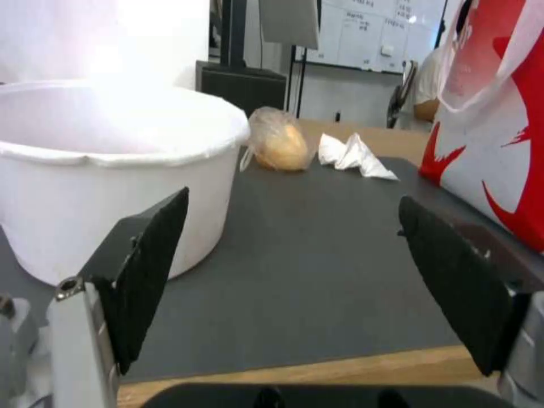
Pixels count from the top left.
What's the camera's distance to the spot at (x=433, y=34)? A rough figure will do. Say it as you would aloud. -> Three hundred twenty-four centimetres.
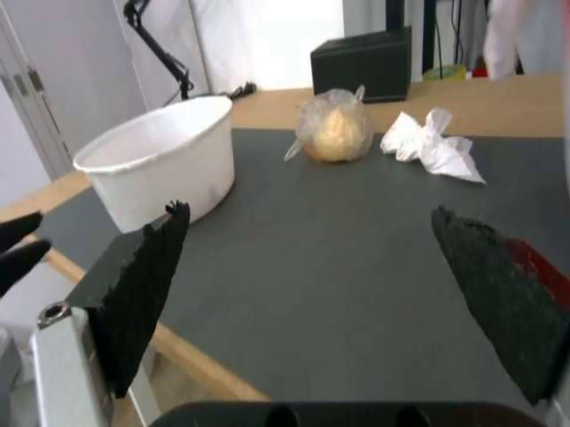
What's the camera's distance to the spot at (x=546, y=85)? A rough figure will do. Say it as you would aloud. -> Fifty-two centimetres.
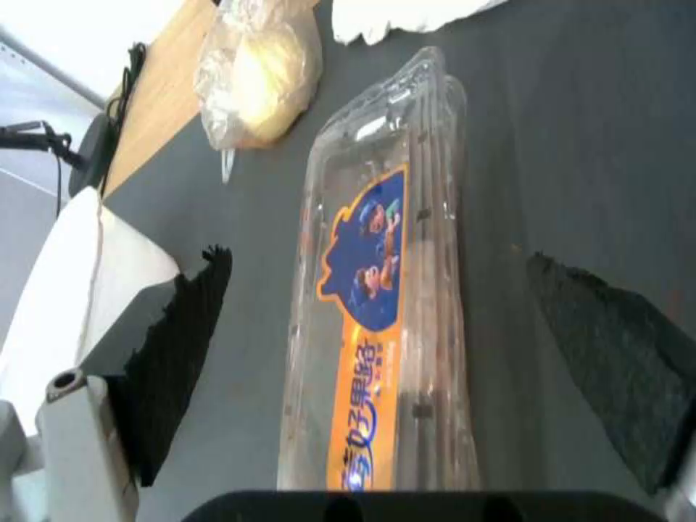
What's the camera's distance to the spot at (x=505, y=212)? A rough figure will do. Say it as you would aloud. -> Eighteen centimetres.
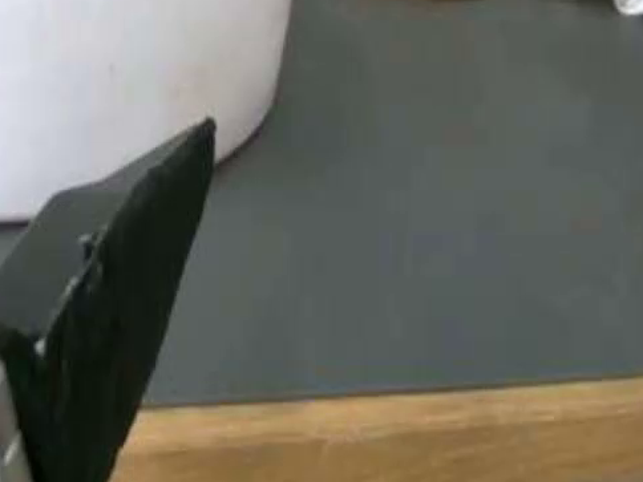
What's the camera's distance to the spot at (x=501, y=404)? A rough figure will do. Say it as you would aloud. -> Eighteen centimetres.
